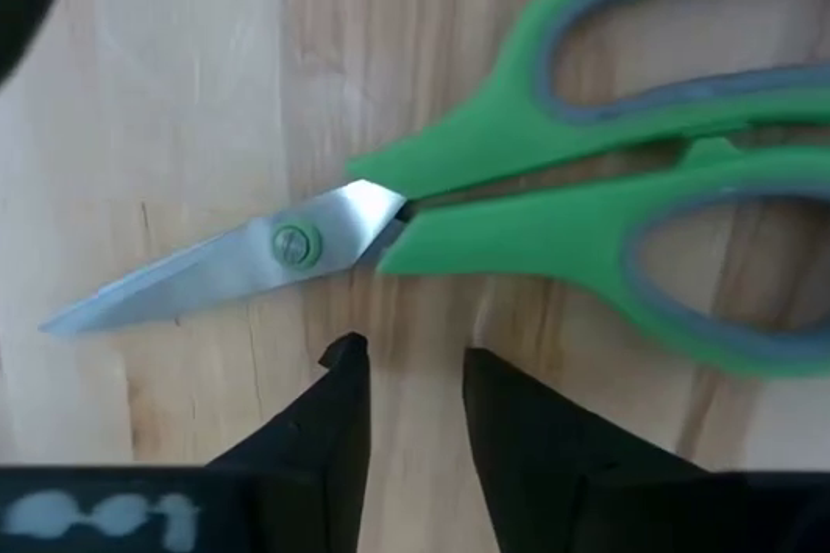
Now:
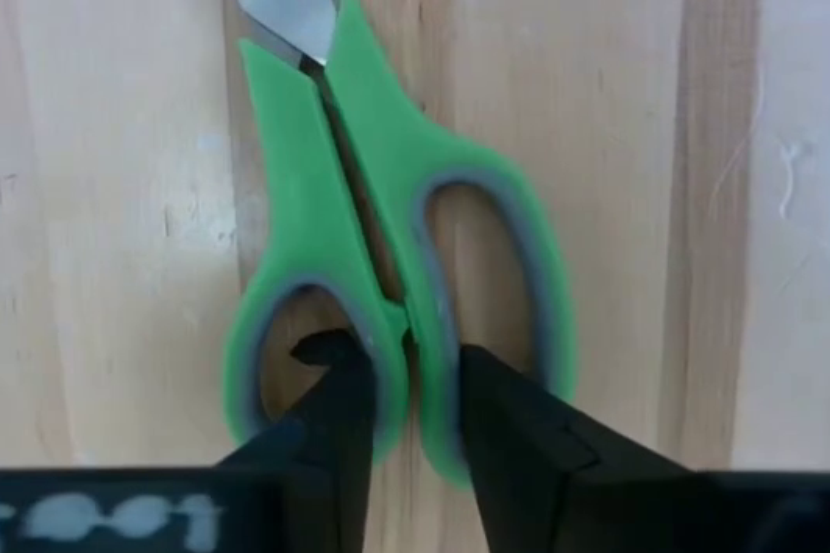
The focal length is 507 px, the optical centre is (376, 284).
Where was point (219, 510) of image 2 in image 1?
on the gripper
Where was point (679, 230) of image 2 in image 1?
out of view
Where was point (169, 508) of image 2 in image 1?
on the gripper
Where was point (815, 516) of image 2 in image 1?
on the gripper
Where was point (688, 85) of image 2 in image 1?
out of view
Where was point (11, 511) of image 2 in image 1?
on the gripper
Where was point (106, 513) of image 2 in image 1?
on the gripper
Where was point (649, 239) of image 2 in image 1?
out of view
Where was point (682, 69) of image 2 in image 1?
out of view
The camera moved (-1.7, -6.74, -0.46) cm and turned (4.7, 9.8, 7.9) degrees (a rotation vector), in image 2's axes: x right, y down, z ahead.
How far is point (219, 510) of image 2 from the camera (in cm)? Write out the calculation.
Same point in image 1: it moves with the camera, so can't triangulate
Depth ≈ 3.5 cm
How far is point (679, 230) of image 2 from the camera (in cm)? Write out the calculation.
Same point in image 1: out of view, so can't triangulate
Depth ≈ 9.3 cm
